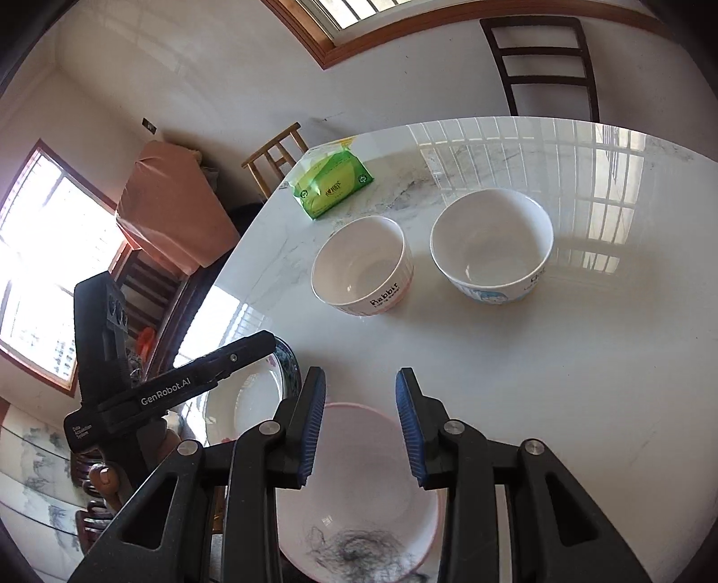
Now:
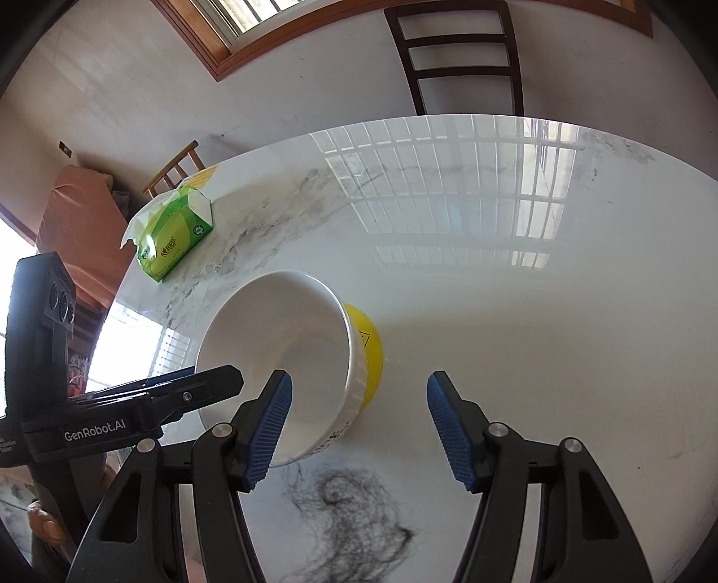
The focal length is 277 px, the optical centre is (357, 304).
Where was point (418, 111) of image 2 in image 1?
[512, 112]
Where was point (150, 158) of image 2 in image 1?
[244, 138]
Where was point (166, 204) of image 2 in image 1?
[331, 155]
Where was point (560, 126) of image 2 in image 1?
[629, 134]
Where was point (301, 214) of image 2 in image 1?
[463, 173]
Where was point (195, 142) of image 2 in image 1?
[297, 124]
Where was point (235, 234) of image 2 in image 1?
[402, 184]
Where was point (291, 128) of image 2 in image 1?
[395, 118]
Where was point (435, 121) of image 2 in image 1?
[545, 122]
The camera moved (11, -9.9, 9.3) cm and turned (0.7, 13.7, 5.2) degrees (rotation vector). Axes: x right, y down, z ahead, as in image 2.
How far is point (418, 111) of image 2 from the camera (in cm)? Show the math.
Match in image 1: (512, 112)
Lens distortion: too large to triangulate
Estimated depth ~ 69.8 cm
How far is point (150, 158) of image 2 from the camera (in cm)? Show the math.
Match in image 1: (244, 138)
Lens distortion: too large to triangulate
Estimated depth ~ 115.7 cm
